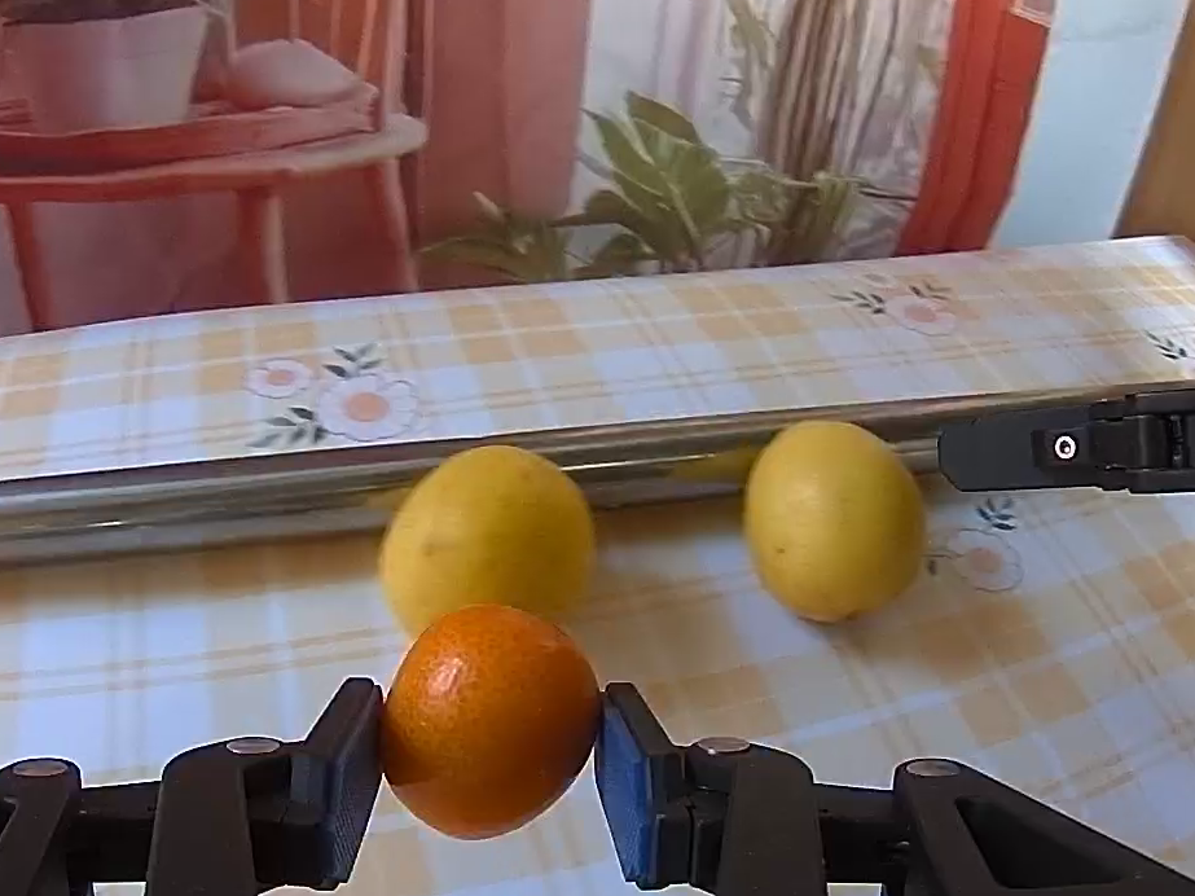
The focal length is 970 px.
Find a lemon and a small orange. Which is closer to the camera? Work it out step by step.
Lemon: at (835, 517), depth: about 25.7 cm
Small orange: at (497, 698), depth: about 13.9 cm
Depths: 13.9 < 25.7
Answer: small orange
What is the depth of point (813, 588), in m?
0.260
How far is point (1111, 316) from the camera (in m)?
0.442
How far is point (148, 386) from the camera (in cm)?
36.1
